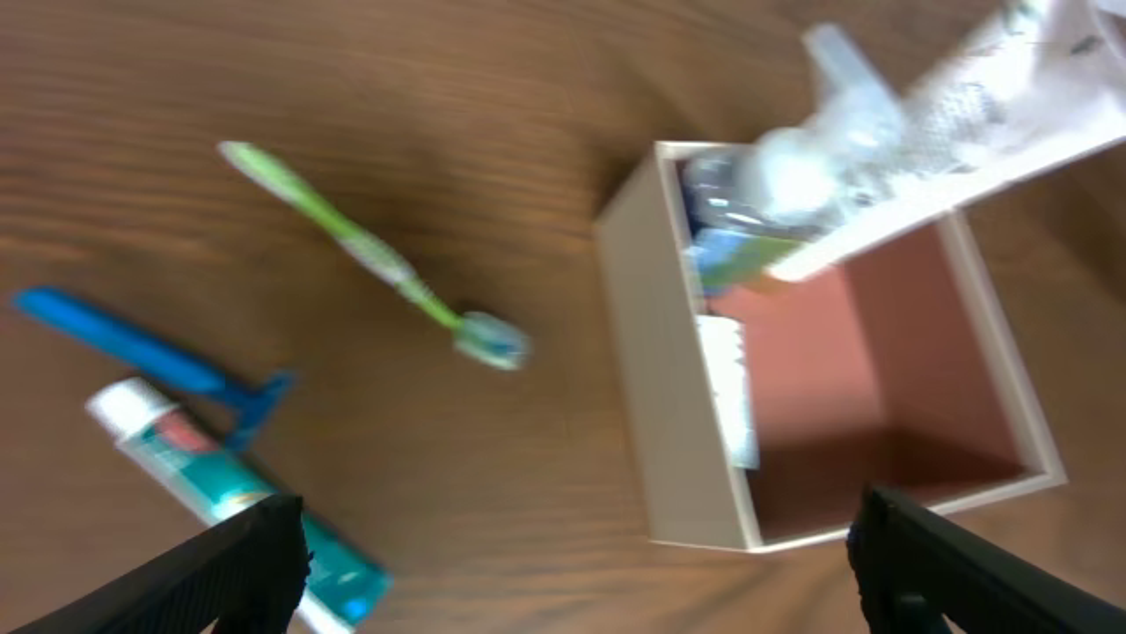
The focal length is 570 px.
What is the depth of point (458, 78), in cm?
36.4
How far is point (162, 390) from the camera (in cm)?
25.9
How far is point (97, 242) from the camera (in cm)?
27.1
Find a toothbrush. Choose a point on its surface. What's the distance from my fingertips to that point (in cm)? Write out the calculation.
Where the fingertips would meet: at (561, 520), depth ≈ 9.5 cm
Toothbrush: at (486, 337), depth ≈ 29.5 cm
Forward = object depth - fingertip depth = 29.5 - 9.5 = 20.0 cm
Right of the fingertips ≈ -4.0 cm
Down from the fingertips ≈ -2.4 cm
Straight-line distance = √(forward² + right² + down²) = √(20.0² + (-4.0)² + (-2.4)²) = 20.5 cm
